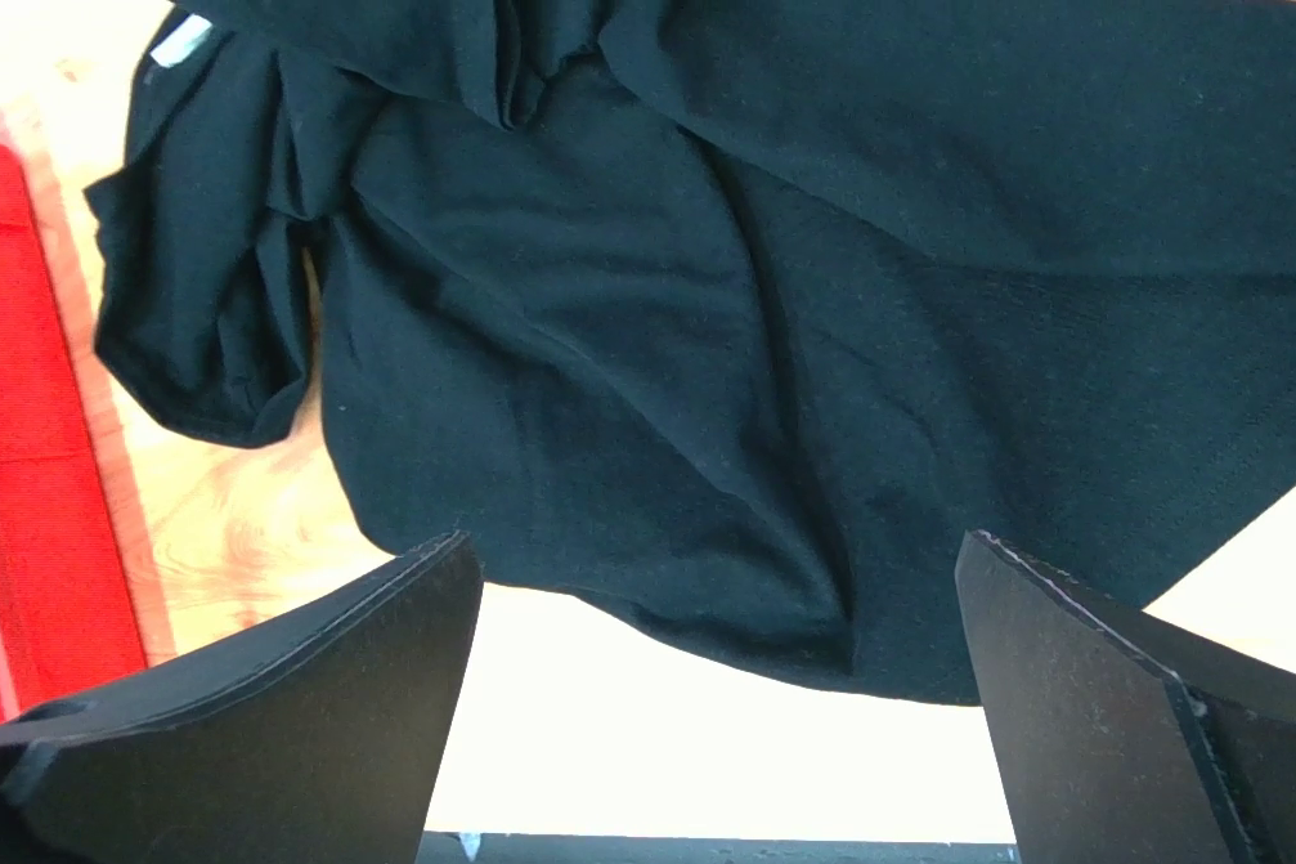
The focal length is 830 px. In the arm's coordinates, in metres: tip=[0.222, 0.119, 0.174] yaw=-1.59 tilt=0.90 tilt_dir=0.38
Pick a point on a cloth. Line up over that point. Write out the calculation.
Cloth: at (817, 285)
Where the gripper would land: (920, 477)
Gap right in the picture ≈ -0.037 m
Gap up in the picture ≈ 0.069 m
Picture right, in the arm's axes = (cos(yaw), sin(yaw)) = (cos(-1.59), sin(-1.59)) = (-0.019, -1.000)
Picture up, in the arm's axes = (-sin(yaw), cos(yaw)) = (1.000, -0.019)
Move = gap right × picture right + gap up × picture up = -0.037 × (-0.019, -1.000) + 0.069 × (1.000, -0.019) = (0.070, 0.036) m
Target = tip + move = (0.222, 0.119) + (0.070, 0.036) = (0.292, 0.155) m
Distance to move = √(0.070² + 0.036²) = 0.079 m
Lined up before the move (within 0.02 m)? 0.079 ≥ 0.02, so no
